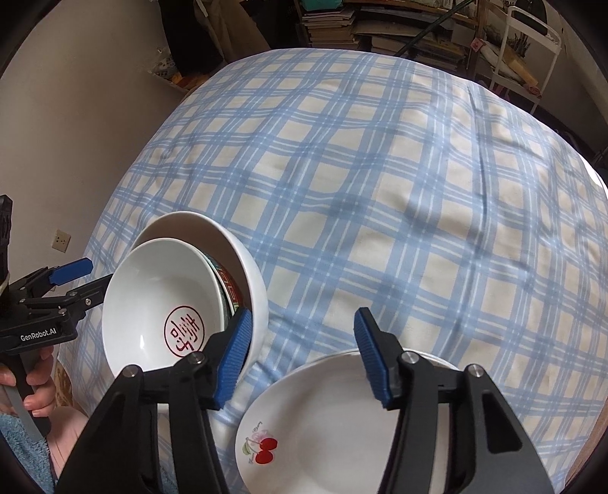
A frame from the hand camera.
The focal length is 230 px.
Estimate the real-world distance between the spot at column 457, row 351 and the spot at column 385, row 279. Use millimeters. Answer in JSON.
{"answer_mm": 81}
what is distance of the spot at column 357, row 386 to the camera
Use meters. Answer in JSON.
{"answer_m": 0.138}
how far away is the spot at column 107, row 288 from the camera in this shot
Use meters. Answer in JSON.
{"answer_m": 0.134}
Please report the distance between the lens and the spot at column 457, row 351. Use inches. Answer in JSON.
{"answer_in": 5.3}
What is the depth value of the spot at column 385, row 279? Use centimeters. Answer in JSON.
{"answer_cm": 16.2}
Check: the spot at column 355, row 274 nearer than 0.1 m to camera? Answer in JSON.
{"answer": false}
